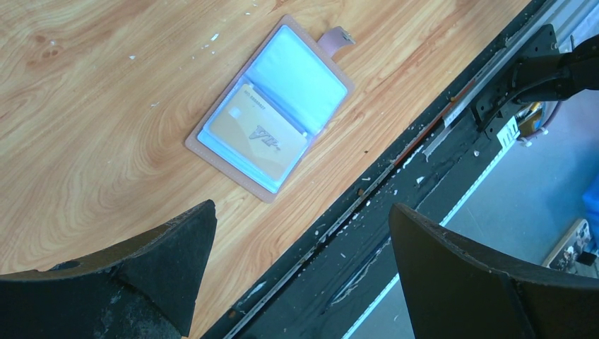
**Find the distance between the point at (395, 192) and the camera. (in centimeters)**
39.4 centimeters

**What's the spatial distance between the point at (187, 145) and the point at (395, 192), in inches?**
10.2 inches

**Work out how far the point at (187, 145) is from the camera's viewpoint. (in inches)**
10.7 inches

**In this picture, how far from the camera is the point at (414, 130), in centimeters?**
39.3 centimeters

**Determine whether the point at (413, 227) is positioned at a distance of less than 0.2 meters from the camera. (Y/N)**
Y

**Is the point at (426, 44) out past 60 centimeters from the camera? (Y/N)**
N

